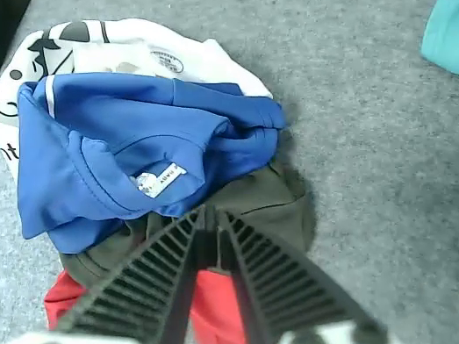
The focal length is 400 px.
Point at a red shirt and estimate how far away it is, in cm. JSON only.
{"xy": [215, 310], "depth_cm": 28.3}
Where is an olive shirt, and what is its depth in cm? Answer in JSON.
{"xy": [262, 205], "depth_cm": 30.1}
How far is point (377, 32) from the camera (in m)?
0.37
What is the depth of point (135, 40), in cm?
32.5
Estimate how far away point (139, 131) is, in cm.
28.7
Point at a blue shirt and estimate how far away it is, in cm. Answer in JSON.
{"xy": [136, 149], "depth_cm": 28.8}
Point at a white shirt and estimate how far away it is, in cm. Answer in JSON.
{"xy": [127, 48], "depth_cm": 32.9}
